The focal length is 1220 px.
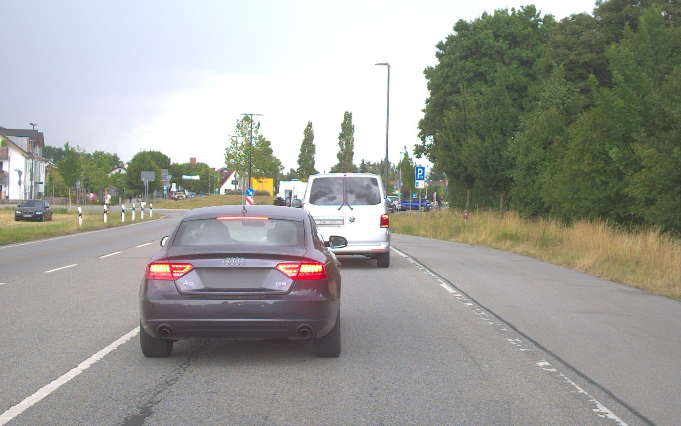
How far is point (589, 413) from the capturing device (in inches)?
336

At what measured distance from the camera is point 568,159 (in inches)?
1943

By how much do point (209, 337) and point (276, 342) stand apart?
568 mm

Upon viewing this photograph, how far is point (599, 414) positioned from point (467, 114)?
5766 centimetres

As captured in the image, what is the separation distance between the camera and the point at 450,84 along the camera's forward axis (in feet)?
261

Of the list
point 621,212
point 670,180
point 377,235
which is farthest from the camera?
point 621,212

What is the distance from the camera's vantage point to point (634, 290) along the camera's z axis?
71.7ft

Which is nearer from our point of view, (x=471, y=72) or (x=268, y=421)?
(x=268, y=421)

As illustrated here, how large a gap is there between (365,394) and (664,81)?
1223 inches

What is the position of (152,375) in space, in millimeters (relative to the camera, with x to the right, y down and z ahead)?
(-1563, 1399, 10247)

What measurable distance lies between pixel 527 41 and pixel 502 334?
224 ft

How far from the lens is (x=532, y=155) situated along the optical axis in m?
51.0

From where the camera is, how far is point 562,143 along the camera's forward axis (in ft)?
168

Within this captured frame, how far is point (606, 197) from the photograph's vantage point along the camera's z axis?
3883cm

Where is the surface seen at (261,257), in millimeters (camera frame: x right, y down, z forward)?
(-634, 400, 10089)

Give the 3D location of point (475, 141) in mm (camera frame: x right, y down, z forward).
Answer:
(7366, -3570, 65065)

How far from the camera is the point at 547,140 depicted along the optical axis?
167 ft

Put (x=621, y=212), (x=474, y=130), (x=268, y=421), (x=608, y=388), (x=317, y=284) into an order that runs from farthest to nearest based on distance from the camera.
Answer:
1. (x=474, y=130)
2. (x=621, y=212)
3. (x=317, y=284)
4. (x=608, y=388)
5. (x=268, y=421)

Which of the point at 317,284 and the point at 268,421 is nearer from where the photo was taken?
the point at 268,421

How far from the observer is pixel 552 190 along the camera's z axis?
4655 centimetres

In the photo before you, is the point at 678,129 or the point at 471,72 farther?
the point at 471,72

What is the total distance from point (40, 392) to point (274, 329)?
1.99 meters

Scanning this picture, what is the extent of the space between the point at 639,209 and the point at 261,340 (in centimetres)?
2981
